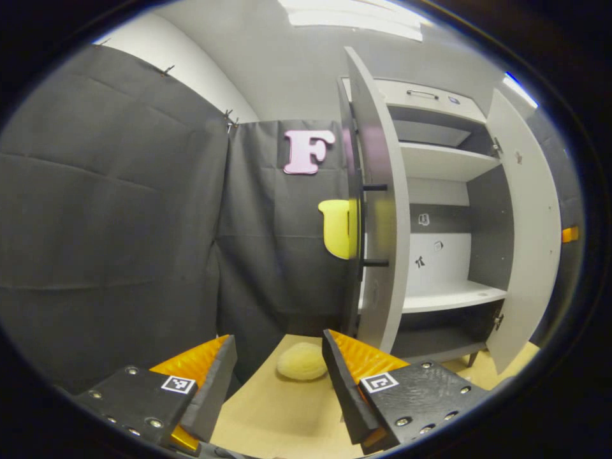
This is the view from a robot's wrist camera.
The estimated depth of the spot at <129, 347> from the camera is 373 millimeters.
The spot at <395, 117> lies at roughly 538 millimeters from the camera.
The range from the camera to the spot at <306, 322> is 858 millimeters.
The spot at <227, 299> and the spot at <233, 289> sit about 81 millimeters from each other.
The camera is separated from the spot at <233, 289> by 914 millimeters.
The range from the camera to the spot at <227, 299> is 913 millimeters.
